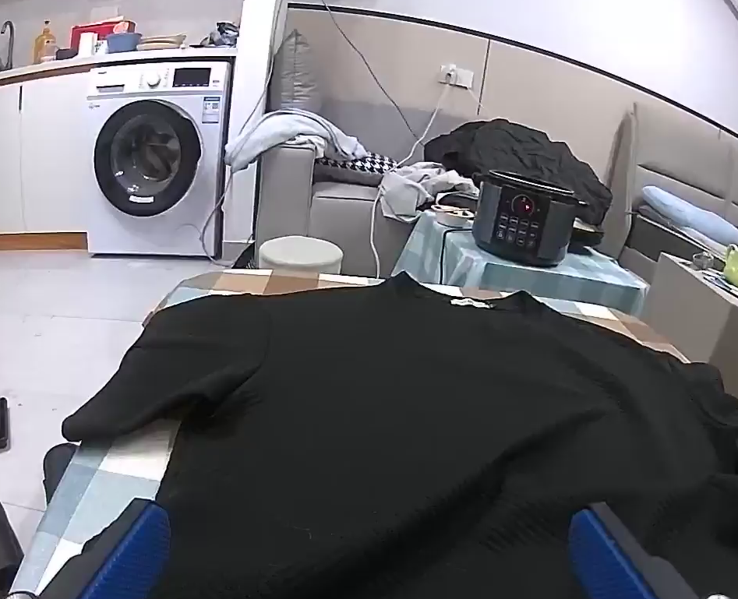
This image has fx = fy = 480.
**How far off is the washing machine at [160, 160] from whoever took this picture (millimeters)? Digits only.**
1959

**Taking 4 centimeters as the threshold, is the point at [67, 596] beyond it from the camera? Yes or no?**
yes

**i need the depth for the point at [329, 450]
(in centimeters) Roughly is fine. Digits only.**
37

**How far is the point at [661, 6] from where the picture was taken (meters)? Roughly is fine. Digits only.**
2.60

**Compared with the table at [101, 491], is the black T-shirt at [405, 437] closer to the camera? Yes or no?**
no

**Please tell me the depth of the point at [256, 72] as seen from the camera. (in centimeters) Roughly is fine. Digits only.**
191

